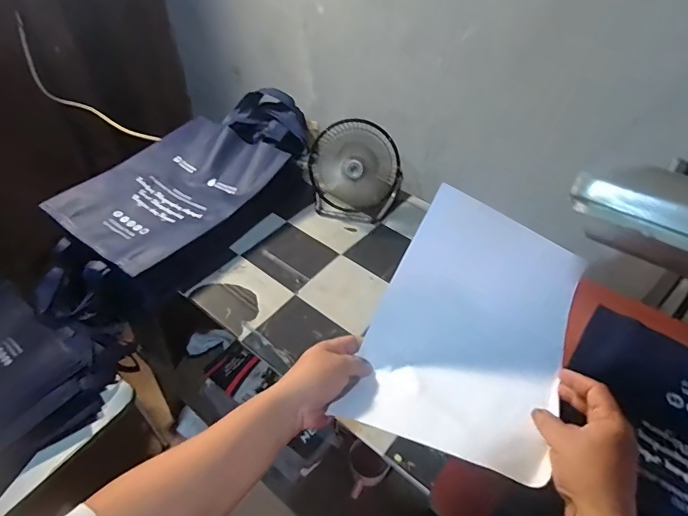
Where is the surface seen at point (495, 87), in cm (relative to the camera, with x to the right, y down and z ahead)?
(28.4, -31.9, 84.8)

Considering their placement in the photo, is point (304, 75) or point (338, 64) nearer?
point (338, 64)

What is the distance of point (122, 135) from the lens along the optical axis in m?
1.51

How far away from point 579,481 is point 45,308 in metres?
0.85

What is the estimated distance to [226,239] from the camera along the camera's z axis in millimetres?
882

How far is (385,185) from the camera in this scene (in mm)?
936

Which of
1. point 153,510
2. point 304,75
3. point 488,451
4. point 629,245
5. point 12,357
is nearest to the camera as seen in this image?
point 153,510

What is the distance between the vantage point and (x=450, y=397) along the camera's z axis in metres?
0.45

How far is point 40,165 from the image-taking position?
1.40 meters

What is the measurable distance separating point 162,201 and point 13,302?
0.60 m

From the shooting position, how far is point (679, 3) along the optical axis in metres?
0.64

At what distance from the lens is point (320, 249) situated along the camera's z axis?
2.847 ft

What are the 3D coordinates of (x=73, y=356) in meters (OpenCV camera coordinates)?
(-0.603, 0.219, 1.007)

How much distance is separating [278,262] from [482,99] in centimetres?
50.2

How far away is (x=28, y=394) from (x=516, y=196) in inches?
42.77

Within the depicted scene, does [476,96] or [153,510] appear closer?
[153,510]

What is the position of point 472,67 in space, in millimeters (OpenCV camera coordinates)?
(244, -362, 859)

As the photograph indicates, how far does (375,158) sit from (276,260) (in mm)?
277

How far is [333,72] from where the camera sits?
1.09 m

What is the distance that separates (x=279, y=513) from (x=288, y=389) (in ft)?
3.23

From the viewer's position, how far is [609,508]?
32.7 cm

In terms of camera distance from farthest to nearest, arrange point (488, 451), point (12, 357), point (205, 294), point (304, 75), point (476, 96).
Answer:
point (304, 75) > point (12, 357) > point (476, 96) > point (205, 294) > point (488, 451)
